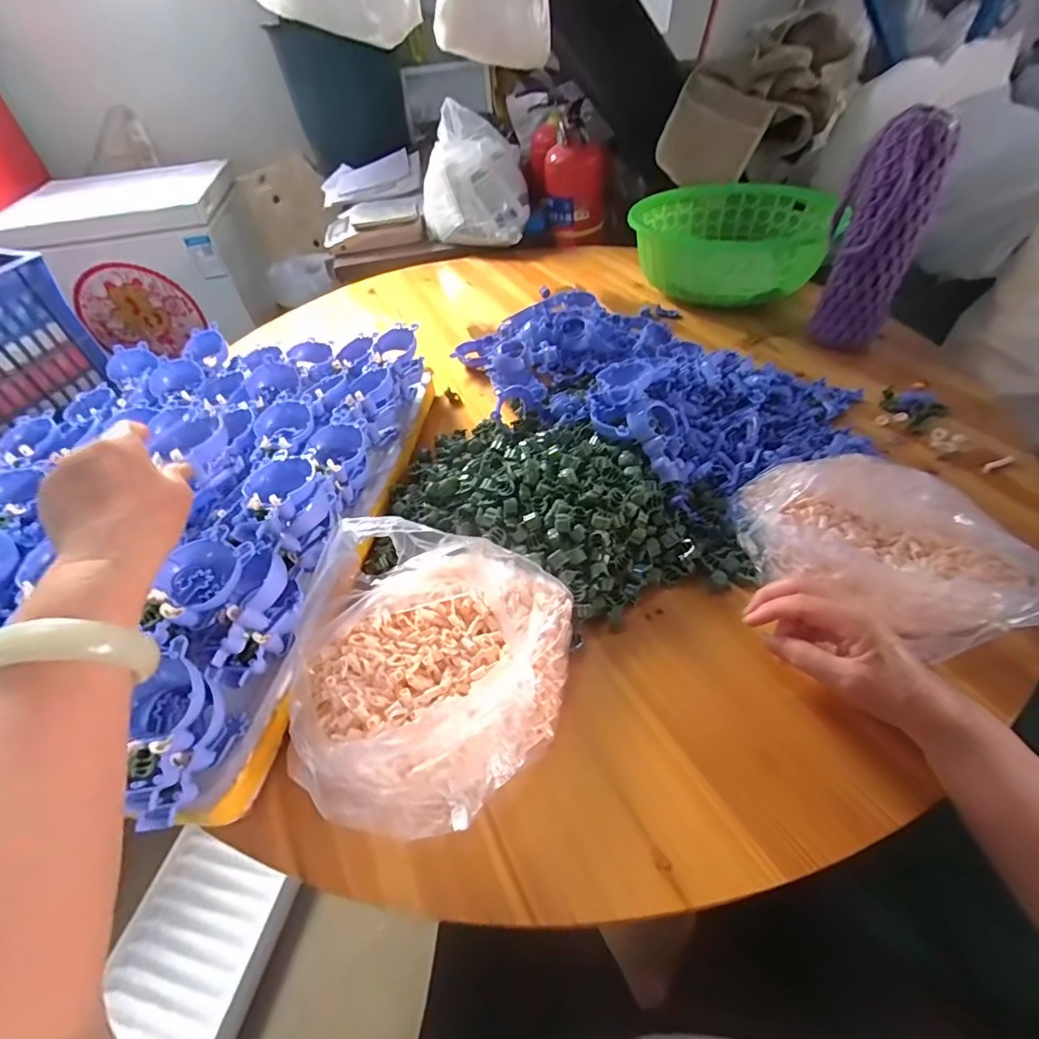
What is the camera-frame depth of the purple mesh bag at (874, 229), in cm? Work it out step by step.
Opposite edges: (928, 104), (827, 348)
Physical span across the view ≈ 33.9 cm
Span in the image = √((928 − 827)² + (348 − 104)²) = 264 px
Focal length ≈ 490 px
Depth = focal length × physical span / span in the image = 490 × 33.9 / 264 = 62.9 cm
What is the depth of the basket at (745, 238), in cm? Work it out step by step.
Opposite edges: (627, 223), (831, 223)
Physical span across the view ≈ 36.5 cm
Span in the image = 831 − 627 = 204 px
Depth = focal length × physical span / span in the image = 490 × 36.5 / 204 = 87.7 cm
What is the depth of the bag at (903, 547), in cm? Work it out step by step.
Opposite edges: (750, 481), (1038, 622)
Physical span across the view ≈ 28.3 cm
Span in the image = √((1038 − 750)² + (622 − 481)²) = 321 px
Depth = focal length × physical span / span in the image = 490 × 28.3 / 321 = 43.2 cm
